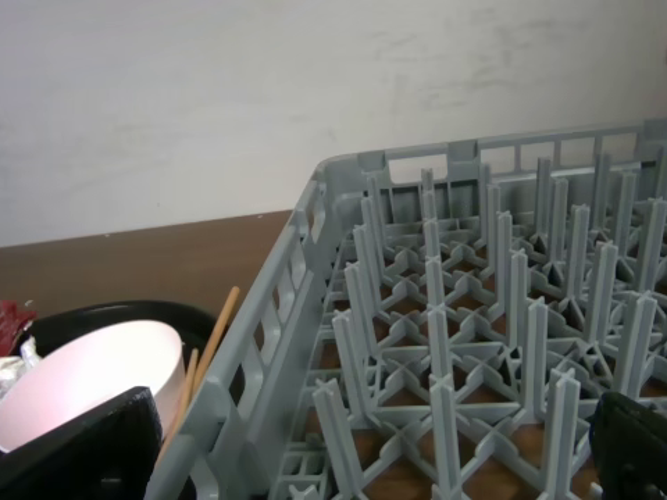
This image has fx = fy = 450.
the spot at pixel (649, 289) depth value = 13 in
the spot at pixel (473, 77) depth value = 21 in
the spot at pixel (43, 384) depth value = 13 in
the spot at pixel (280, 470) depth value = 10 in
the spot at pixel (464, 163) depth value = 18 in
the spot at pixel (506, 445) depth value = 10 in
